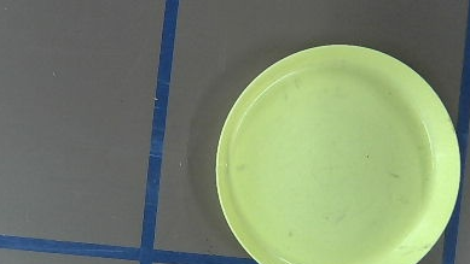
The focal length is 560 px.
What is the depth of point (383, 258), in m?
0.426
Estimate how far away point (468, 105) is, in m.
0.434
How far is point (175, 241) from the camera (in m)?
0.427
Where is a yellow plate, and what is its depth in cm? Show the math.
Location: (340, 168)
Endpoints: (215, 169), (459, 169)
Apparent size = 459 - 215 = 244 px
Physical size ~ 18.4 cm
Distance = focal length * physical size / apparent size = 560 * 18.4 / 244 = 42.2 cm
